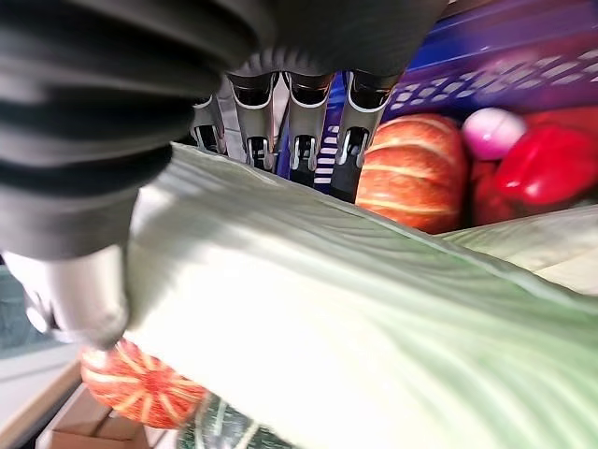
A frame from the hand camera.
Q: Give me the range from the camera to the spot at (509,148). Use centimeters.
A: 33.0
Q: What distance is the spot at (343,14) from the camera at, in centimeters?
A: 6.6
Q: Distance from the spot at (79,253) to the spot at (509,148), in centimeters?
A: 40.8
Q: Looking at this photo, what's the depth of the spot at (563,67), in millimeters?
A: 250
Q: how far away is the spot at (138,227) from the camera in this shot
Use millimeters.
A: 104
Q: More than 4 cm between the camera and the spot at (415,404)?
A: Yes.
